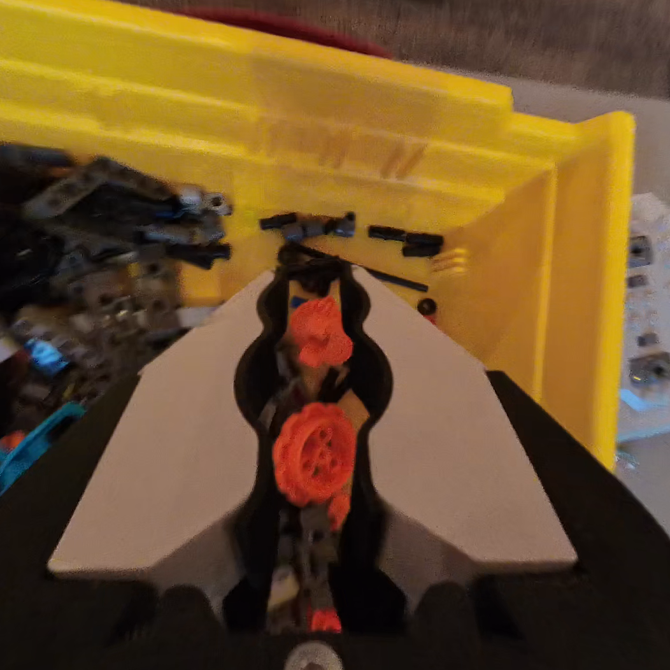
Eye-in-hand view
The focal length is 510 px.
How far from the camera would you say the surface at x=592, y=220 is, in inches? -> 5.6 inches
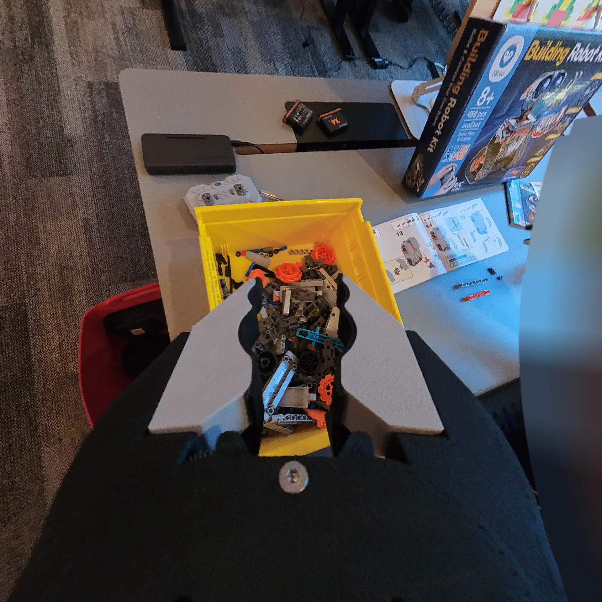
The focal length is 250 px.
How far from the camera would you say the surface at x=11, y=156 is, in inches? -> 39.4 inches
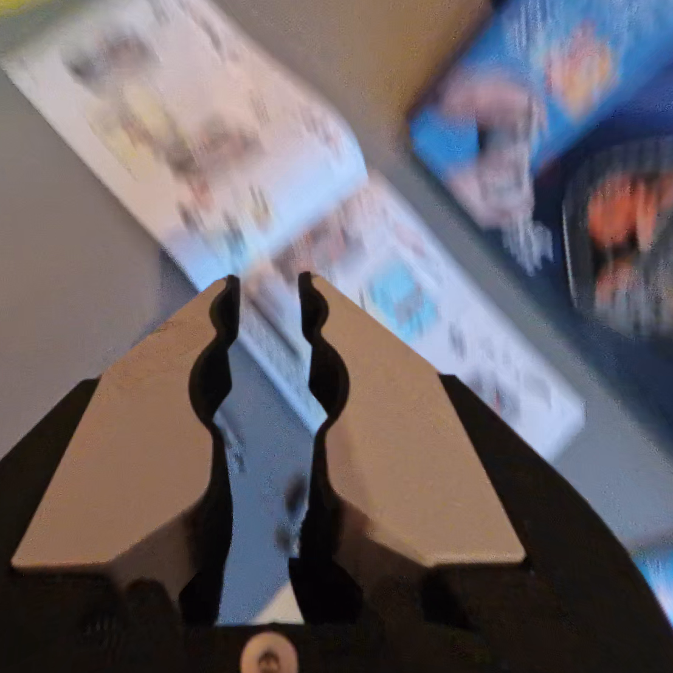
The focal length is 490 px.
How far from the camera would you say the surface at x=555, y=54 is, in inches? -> 8.8 inches
